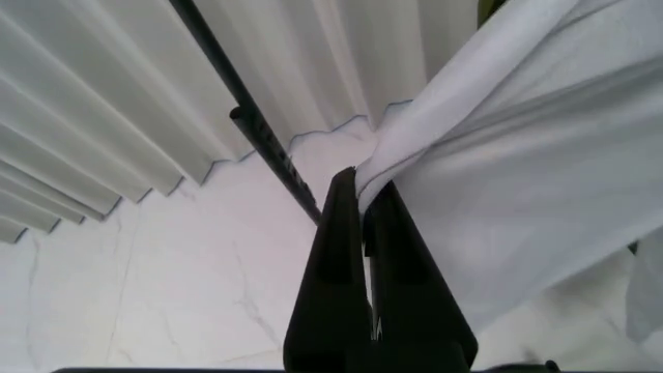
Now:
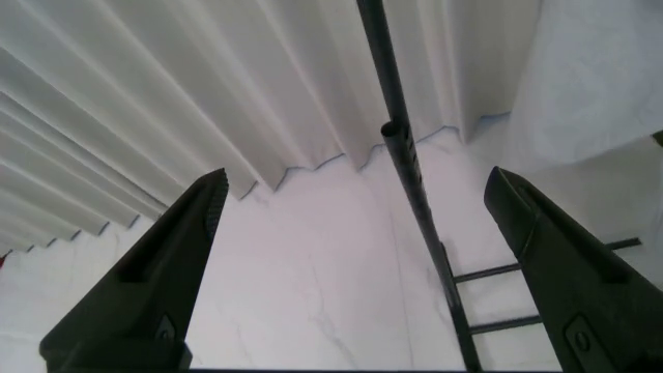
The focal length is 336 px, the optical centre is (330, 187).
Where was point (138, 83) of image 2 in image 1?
[39, 81]
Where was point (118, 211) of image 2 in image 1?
[37, 217]
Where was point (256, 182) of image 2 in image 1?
[182, 178]
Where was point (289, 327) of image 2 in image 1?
[216, 313]
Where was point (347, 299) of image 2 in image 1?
[269, 281]
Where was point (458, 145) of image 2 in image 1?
[368, 132]
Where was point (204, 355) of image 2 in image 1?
[133, 350]
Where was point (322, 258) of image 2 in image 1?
[246, 245]
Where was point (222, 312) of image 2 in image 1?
[150, 306]
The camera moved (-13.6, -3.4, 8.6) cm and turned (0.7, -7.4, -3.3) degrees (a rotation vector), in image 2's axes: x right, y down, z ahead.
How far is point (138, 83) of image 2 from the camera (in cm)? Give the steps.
Same point in image 1: (39, 81)
Lens distortion: too large to triangulate
Estimated depth ~ 104.1 cm
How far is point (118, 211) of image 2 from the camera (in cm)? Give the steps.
Same point in image 1: (37, 217)
Lens distortion: too large to triangulate
Estimated depth ~ 162.2 cm
